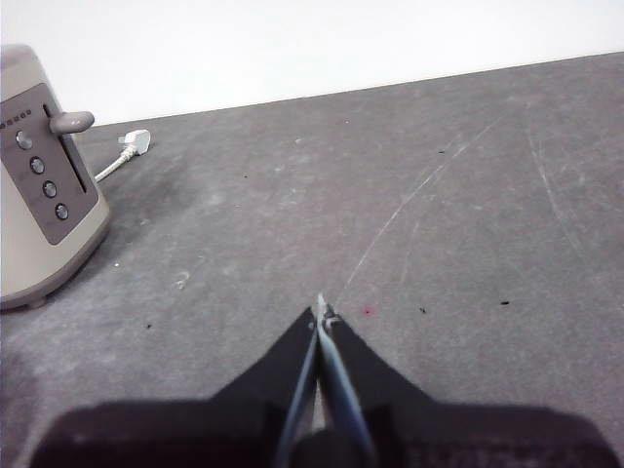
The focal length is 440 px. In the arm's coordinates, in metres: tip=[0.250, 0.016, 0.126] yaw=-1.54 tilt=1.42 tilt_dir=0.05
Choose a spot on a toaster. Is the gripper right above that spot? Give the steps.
Toaster: at (55, 209)
Going straight down, the gripper lands: below the picture
Gap right in the picture ≈ -0.222 m
Gap up in the picture ≈ 0.215 m
Picture right, in the arm's axes = (cos(yaw), sin(yaw)) = (cos(-1.54), sin(-1.54)) = (0.031, -1.000)
Picture up, in the arm's axes = (-sin(yaw), cos(yaw)) = (1.000, 0.031)
Move = gap right · picture right + gap up · picture up = -0.222 · (0.031, -1.000) + 0.215 · (1.000, 0.031) = (0.208, 0.229) m
New position = tip + move = (0.250, 0.016) + (0.208, 0.229) = (0.458, 0.245) m
Length of the move = √(0.208² + 0.229²) = 0.309 m
Lined up (within 0.02 m)? 0.309 ≥ 0.02, so no
